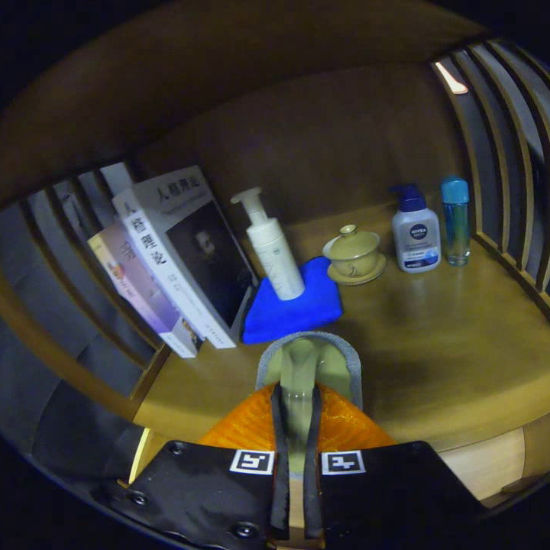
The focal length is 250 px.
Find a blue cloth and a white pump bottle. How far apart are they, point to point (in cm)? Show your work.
Blue cloth: pixel (277, 318), depth ≈ 31.7 cm
White pump bottle: pixel (263, 231), depth ≈ 30.5 cm
Gap in the image plane ≈ 12.6 cm
Depth gap = 31.7 - 30.5 = 1.2 cm
Total distance = sqrt(gap in the image plane^2 + depth gap^2) = sqrt(12.6^2 + 1.2^2) = 12.7 cm
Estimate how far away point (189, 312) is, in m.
0.291
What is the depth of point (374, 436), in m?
0.080
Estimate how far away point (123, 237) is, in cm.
24.3
